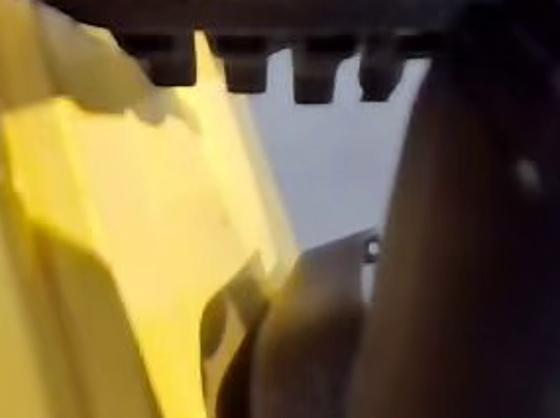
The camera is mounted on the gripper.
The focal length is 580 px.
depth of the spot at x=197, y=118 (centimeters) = 19.3
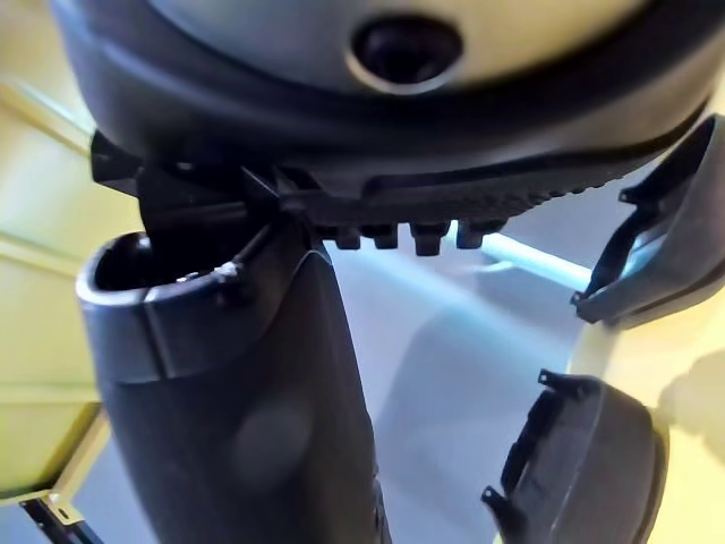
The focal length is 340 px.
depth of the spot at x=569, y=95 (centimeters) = 4.9
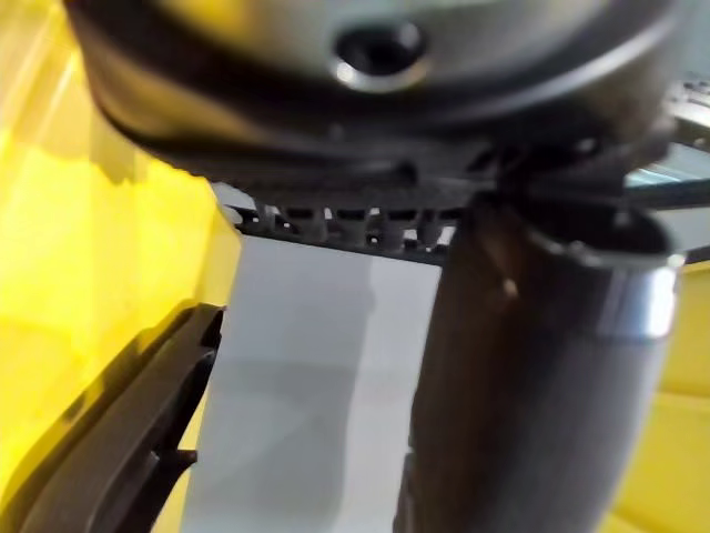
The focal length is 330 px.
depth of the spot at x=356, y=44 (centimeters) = 4.3
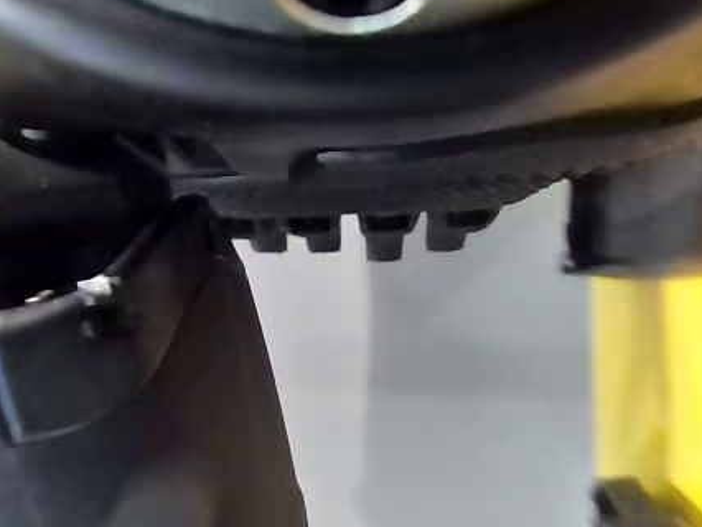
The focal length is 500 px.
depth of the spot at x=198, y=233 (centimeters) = 7.4
